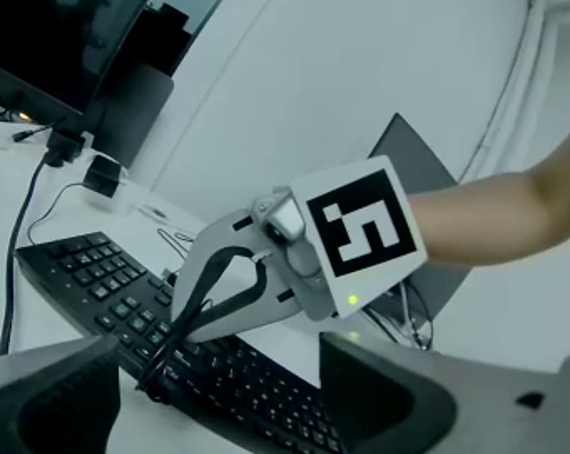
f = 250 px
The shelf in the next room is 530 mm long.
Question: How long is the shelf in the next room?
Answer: 530 mm

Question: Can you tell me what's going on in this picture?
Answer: A person's arm reaches over a white desk with a hand-held gripper bearing a black-and-white square marker, above a black keyboard and a black cable.

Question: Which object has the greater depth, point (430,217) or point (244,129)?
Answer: point (244,129)

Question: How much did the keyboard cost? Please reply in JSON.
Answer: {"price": null, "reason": "The photo doesn't show what the keyboard cost."}

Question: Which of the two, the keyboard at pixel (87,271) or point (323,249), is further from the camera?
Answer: the keyboard at pixel (87,271)

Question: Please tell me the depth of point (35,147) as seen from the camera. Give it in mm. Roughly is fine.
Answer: 270 millimeters

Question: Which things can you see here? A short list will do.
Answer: A keyboard, a gripper with a square marker, a person's arm, black cables, a dark screen and a white desk.

